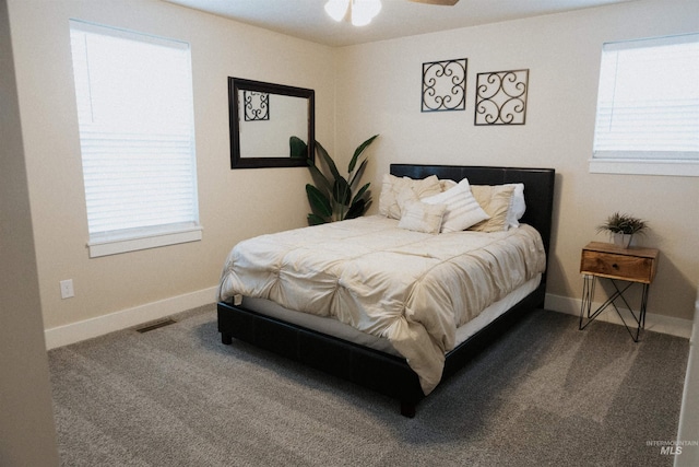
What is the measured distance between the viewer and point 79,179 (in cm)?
317

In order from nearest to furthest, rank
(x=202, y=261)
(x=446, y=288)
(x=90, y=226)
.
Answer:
1. (x=446, y=288)
2. (x=90, y=226)
3. (x=202, y=261)

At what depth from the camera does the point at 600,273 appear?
3.32 metres

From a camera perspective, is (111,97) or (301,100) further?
(301,100)

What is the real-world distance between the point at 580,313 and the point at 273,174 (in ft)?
9.97

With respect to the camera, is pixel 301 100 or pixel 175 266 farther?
pixel 301 100

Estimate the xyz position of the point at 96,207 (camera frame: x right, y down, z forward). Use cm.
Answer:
(-182, -19, 333)

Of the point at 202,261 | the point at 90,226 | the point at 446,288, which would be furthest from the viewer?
the point at 202,261

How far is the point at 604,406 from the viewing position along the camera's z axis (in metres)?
2.44

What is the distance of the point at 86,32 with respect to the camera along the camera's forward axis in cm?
314

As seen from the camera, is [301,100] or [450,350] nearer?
[450,350]

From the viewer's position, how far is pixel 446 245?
3025 millimetres

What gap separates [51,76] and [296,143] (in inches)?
88.5

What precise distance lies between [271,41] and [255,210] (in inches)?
63.1

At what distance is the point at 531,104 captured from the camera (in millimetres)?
3881

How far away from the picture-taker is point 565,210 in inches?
151

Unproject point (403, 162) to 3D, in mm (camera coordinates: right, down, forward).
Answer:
(552, -724, 4707)

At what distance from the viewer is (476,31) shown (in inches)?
160

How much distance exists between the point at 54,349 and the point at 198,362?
1.05 m

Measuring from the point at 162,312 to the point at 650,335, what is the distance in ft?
12.4

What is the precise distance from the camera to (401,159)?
4.71m

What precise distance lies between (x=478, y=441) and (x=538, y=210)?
2.25 metres

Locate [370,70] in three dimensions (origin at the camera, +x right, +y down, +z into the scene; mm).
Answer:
(221, -1692, 4797)
